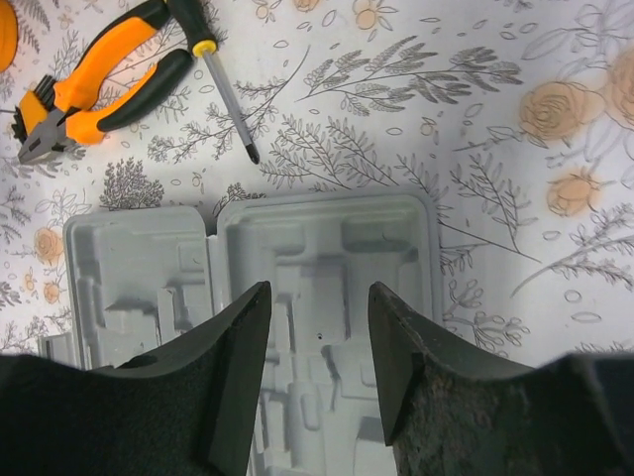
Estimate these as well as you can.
To drag a selection box from the center of the screwdriver at (194,27) to the center of the pliers at (52,129) in top-origin pixel coordinates, would the y displacement be negative or positive?
=> positive
Which word wrongly describes where the pliers at (52,129) is relative to the screwdriver at (194,27), right or left?
=> right
Relative to the pliers at (52,129), which way, left or right in the camera view, is the gripper's sideways misalignment?
=> right
